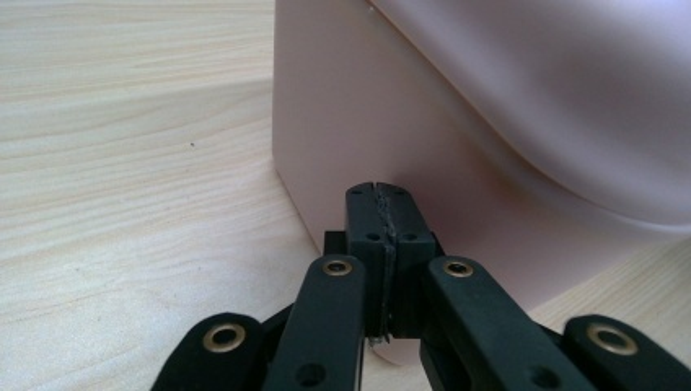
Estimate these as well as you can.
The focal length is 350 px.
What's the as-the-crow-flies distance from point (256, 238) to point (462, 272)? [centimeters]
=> Around 13.2 cm.
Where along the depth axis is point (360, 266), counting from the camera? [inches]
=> That's 2.9 in.
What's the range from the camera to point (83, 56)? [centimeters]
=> 24.4 cm, roughly.
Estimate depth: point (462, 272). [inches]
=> Its depth is about 2.8 in.
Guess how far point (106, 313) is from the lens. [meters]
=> Looks like 0.149 m.
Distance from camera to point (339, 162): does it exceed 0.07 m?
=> yes
